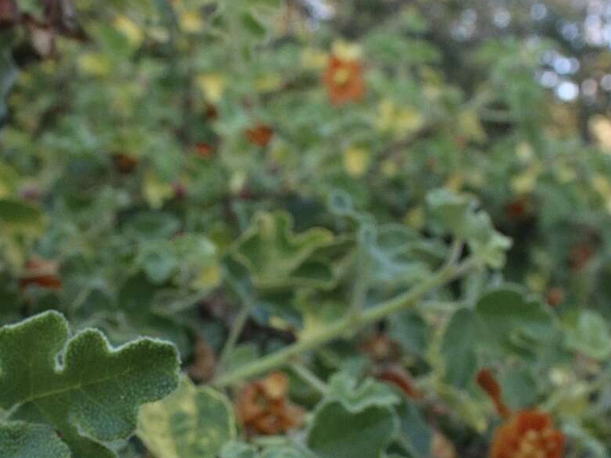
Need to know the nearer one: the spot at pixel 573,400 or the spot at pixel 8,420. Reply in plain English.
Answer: Looks like the spot at pixel 8,420.
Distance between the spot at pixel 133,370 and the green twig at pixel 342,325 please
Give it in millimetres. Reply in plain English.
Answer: Roughly 168 mm in a straight line.
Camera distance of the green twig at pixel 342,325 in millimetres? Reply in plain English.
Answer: The green twig at pixel 342,325 sits about 431 mm away.
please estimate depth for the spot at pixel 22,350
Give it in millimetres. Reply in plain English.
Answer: Maybe 268 mm.
